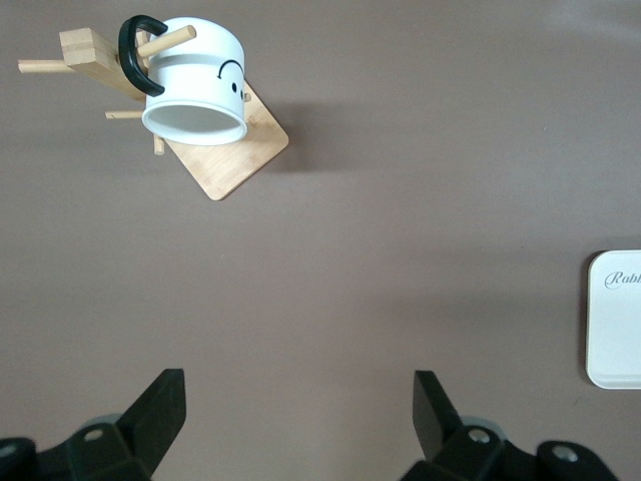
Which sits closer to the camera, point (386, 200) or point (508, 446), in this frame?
point (508, 446)
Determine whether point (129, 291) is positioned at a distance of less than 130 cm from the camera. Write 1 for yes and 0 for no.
1
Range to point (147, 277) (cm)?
~65.6 cm
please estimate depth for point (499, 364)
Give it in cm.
~62.5 cm
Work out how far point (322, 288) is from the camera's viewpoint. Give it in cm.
~63.6 cm
